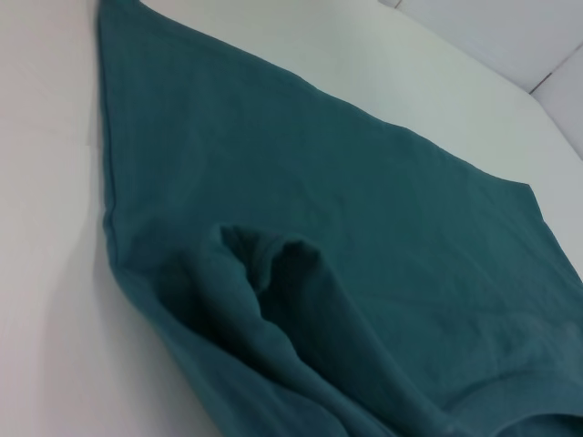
<question>depth from camera for the shirt at (364, 208)
Give it in m.</question>
<answer>The depth is 0.430 m.</answer>
<question>I need the actual distance from the surface at (533, 40) to the surface at (31, 370), not the on-screen one. Give it in m.</question>
<answer>Estimated: 1.042 m.</answer>
<question>quick check: the surface at (29, 89) or the surface at (461, 368) closer to cam?</question>
<answer>The surface at (29, 89) sits closer.</answer>
<question>Checking: how far is the surface at (414, 79) from the shirt at (364, 208)? Give it in m.</question>
<answer>Somewhere around 0.361 m.</answer>
<question>Looking at this photo, would you say the surface at (31, 370) is nearer to the camera than the surface at (533, 40)? Yes or no?</question>
<answer>yes</answer>
